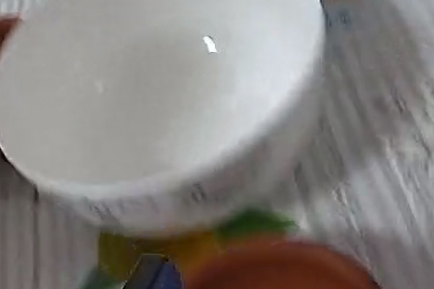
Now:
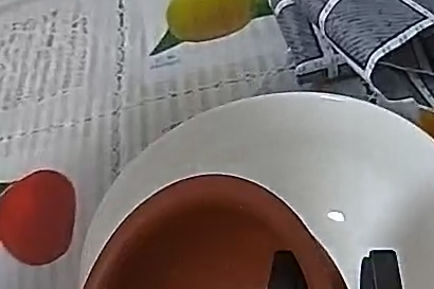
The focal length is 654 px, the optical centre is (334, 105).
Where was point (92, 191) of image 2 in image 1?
hidden
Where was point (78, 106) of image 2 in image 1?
out of view
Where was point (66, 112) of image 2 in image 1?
out of view
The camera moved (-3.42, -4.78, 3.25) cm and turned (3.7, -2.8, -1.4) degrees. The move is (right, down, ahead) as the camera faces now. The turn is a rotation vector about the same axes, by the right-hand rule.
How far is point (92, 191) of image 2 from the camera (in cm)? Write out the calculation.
In image 1: hidden, so can't triangulate
Depth ≈ 28.5 cm
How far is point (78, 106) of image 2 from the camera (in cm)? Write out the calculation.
In image 1: out of view, so can't triangulate
Depth ≈ 32.7 cm
